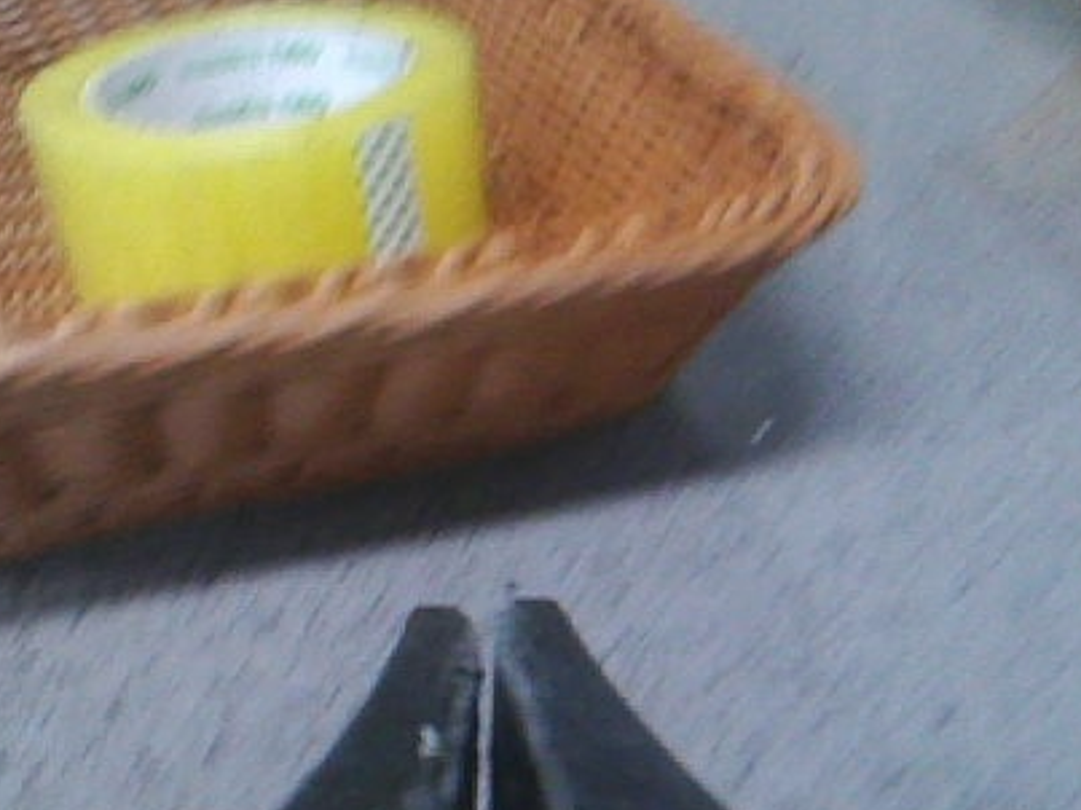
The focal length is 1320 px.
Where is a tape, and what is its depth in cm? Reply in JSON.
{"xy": [285, 138], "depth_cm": 28.2}
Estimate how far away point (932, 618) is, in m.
0.241
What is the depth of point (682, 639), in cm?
24.1
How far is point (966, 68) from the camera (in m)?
0.463
